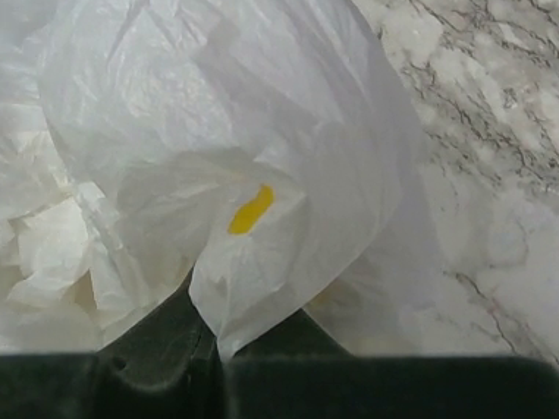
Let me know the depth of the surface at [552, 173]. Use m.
0.307 m
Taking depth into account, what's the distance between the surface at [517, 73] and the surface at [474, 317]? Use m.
0.137 m
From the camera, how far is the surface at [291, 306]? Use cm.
9.9 cm
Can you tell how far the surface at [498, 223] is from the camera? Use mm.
318 mm
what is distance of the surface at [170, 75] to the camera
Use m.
0.109 m
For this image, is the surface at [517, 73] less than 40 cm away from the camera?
yes
